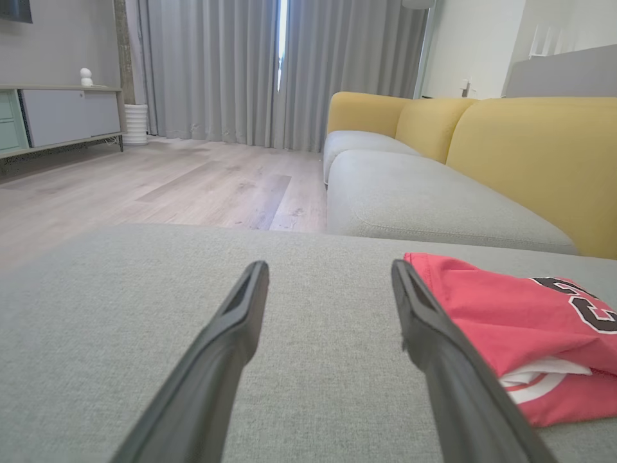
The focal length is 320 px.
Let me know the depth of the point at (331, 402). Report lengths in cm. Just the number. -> 20.6
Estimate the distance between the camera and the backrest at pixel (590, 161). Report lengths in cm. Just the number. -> 71.7
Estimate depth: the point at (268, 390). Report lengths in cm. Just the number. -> 21.2
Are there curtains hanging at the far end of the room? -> Yes, long grey curtains hang at the far end of the room.
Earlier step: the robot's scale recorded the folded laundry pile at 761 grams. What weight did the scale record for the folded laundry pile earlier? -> The scale recorded 761 grams for the folded laundry pile.
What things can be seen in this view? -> A sofa, red cloth, curtains, low cabinet, white pot, wooden floor and gripper fingers.
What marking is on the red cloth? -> The red cloth has black lettering or numbering with a white outline.
